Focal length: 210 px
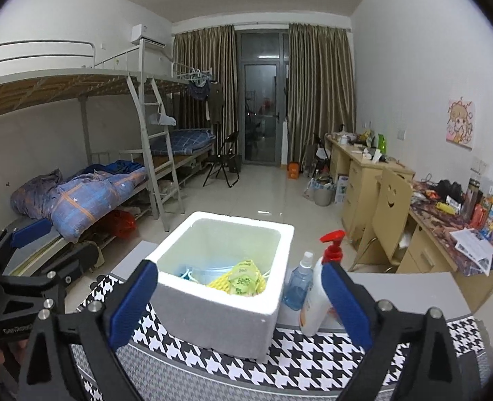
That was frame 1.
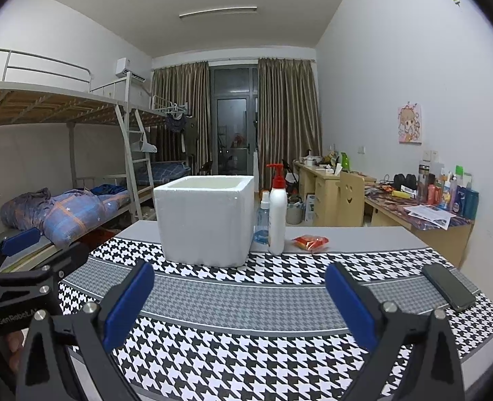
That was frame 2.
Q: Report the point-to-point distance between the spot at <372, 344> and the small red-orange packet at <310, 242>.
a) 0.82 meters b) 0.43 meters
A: b
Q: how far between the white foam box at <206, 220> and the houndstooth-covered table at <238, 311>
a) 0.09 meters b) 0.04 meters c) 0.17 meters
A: c
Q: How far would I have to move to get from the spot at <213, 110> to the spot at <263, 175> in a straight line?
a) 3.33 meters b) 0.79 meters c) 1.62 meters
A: c
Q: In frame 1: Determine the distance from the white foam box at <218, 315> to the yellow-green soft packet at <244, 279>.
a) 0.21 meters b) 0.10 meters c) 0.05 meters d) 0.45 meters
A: b
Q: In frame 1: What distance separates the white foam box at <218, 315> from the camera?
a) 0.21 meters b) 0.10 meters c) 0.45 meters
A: a
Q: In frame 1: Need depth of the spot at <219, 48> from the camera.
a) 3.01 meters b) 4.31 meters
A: a
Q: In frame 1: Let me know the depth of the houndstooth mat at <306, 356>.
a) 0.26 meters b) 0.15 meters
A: a
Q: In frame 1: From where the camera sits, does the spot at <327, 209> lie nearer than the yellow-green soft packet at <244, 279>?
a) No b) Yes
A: a
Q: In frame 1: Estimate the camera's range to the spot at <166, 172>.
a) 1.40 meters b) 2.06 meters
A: b
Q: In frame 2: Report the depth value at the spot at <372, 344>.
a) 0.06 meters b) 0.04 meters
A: a
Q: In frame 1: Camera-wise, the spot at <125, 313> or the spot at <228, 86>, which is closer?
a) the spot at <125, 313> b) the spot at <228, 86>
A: a
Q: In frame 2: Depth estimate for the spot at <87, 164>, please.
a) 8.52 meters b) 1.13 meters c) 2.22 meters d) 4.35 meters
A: c
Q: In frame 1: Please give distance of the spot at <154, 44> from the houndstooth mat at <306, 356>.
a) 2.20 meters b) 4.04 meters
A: b
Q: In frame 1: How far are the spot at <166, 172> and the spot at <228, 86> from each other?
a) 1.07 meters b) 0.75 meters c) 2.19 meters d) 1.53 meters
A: c
